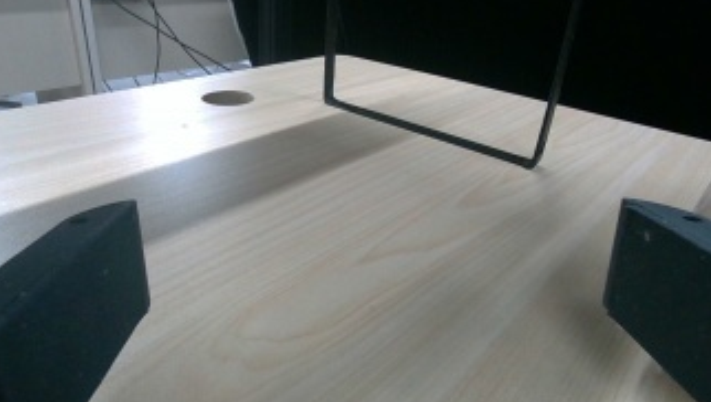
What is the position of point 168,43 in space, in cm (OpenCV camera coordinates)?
(-62.8, -53.1, 156.2)

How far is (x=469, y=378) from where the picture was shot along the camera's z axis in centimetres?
18.0

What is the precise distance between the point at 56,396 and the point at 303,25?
1.433m

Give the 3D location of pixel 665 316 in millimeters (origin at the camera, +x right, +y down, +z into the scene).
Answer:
(51, 19, 82)

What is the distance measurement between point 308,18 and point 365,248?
49.48 inches

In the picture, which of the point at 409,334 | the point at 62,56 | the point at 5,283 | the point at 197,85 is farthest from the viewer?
the point at 62,56

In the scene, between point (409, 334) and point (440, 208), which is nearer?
point (409, 334)

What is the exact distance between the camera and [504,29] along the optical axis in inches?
39.37

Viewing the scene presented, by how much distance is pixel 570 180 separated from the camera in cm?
34.6

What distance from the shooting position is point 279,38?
1423mm

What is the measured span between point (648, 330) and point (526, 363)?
0.112m

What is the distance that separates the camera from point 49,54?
1.321 meters

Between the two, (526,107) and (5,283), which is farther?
(526,107)

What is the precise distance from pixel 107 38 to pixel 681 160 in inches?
59.90

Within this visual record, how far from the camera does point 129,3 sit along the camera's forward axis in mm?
1421

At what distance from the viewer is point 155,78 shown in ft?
5.167

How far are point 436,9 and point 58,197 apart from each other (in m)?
0.995

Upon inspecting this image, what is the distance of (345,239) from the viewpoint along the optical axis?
0.843 feet

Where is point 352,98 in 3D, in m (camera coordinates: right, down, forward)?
(-0.004, -0.106, 0.490)

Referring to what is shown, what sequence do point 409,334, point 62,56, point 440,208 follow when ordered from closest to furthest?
point 409,334 → point 440,208 → point 62,56

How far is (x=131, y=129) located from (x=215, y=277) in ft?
0.688

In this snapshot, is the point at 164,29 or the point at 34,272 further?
the point at 164,29

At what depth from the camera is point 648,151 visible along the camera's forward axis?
0.410m
